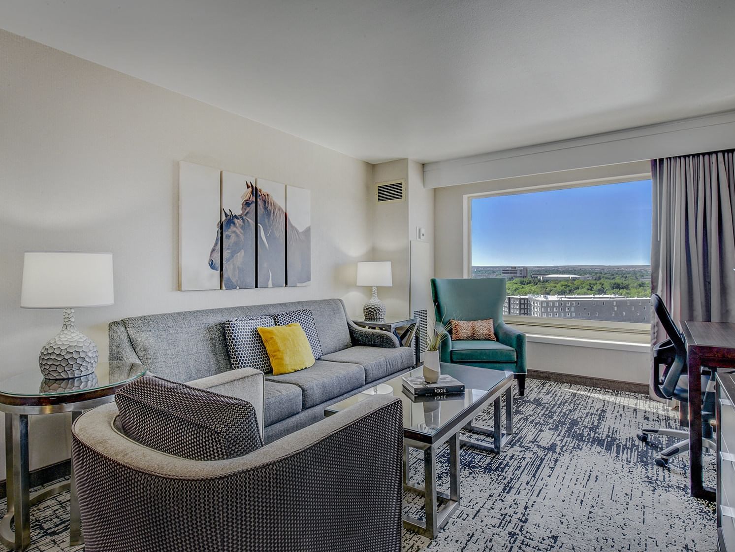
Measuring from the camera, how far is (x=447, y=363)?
3.11 meters

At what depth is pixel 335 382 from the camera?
286cm

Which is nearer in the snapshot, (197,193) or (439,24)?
(439,24)

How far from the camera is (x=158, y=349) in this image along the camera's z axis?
2.52 metres

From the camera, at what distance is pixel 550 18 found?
2.07m

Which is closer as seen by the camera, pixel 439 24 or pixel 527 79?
pixel 439 24

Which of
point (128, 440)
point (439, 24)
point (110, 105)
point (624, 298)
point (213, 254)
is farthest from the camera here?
point (624, 298)

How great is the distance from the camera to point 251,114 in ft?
10.9

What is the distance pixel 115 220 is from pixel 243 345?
3.74 ft

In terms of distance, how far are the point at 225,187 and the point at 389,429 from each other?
2.54m

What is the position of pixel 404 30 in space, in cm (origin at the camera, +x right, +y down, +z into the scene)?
(20, -129, 217)

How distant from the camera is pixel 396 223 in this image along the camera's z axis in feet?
15.6

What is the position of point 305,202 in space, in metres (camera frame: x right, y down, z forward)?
(-0.59, -0.70, 3.95)

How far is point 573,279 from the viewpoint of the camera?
14.8 feet

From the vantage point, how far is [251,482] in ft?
2.81

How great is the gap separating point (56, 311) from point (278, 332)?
1.32m

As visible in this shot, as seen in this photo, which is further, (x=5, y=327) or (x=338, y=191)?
(x=338, y=191)

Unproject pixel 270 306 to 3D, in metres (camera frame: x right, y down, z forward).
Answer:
(-0.81, 0.25, 3.43)

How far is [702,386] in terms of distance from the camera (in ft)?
8.48

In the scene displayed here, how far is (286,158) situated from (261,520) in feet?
11.1

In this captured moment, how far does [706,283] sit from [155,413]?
419 cm

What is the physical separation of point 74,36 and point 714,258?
476 cm

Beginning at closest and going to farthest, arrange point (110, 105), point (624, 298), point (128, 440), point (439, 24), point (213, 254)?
point (128, 440) → point (439, 24) → point (110, 105) → point (213, 254) → point (624, 298)
